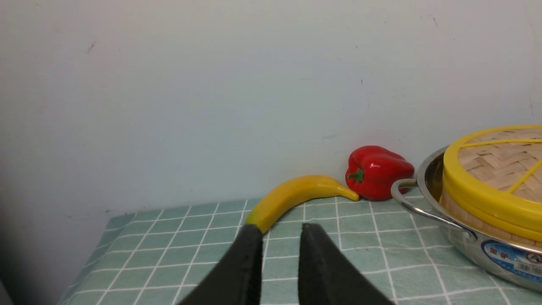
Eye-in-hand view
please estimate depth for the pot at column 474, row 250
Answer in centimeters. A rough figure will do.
36 centimeters.
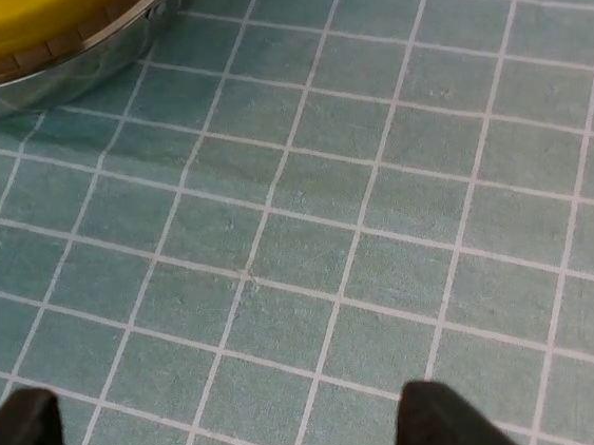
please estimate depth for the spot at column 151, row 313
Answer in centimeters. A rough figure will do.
47 centimeters.
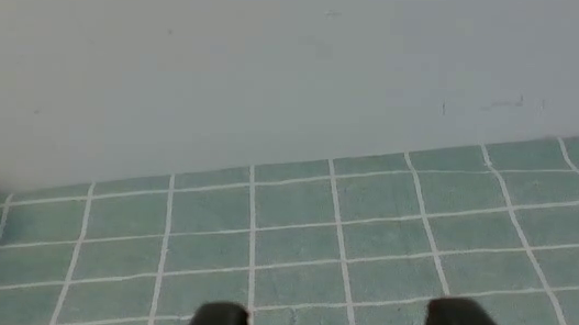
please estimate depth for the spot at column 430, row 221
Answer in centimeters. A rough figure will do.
53 centimeters.
